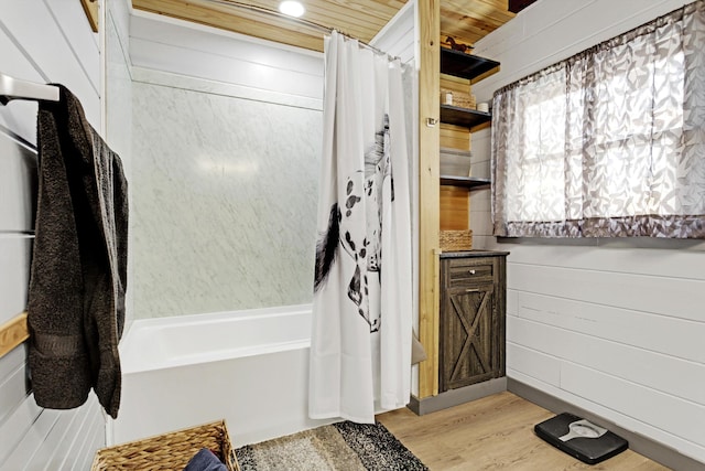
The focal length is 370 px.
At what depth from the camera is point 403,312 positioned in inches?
82.9

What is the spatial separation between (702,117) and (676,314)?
2.95 ft

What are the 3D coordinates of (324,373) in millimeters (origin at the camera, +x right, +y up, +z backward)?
(-148, -727, -1939)

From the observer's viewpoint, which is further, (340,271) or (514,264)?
(514,264)

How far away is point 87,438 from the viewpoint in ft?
4.05

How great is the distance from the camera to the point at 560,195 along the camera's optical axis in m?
2.23

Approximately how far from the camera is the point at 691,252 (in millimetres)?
1683

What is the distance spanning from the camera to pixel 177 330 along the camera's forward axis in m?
2.42

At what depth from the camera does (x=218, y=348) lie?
254cm

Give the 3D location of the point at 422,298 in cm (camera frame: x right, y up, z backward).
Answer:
(43, -39, -227)

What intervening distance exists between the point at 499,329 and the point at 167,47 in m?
2.97

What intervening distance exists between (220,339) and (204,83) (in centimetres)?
179

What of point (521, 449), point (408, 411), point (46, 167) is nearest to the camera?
point (46, 167)

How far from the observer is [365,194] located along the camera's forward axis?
2002 mm

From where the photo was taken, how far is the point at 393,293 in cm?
207

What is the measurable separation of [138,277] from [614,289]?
2848 millimetres

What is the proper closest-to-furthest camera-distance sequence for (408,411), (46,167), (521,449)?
(46,167) < (521,449) < (408,411)

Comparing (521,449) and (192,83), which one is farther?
(192,83)

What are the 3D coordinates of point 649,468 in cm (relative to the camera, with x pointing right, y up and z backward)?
(143, -112, -177)

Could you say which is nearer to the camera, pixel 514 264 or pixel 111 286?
pixel 111 286

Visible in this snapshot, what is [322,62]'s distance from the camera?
2959mm

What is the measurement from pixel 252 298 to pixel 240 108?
1392 millimetres

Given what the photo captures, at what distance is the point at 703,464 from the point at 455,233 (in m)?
1.64
